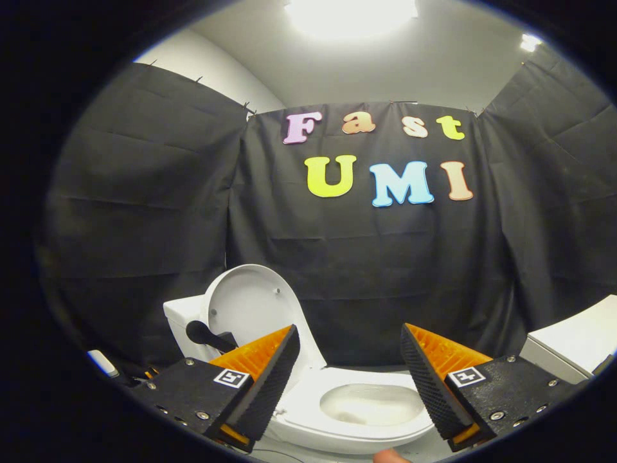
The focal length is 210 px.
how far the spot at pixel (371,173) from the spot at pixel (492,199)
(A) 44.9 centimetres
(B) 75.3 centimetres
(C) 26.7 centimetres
B
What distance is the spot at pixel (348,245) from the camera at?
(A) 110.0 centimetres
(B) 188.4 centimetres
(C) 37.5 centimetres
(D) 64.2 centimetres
A
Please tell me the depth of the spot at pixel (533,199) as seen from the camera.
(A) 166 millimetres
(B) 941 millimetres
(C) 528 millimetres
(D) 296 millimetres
C
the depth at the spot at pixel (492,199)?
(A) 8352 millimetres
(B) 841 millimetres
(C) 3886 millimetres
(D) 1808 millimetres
B
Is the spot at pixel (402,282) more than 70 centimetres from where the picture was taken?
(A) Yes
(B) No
A
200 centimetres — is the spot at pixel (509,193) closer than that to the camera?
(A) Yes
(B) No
A
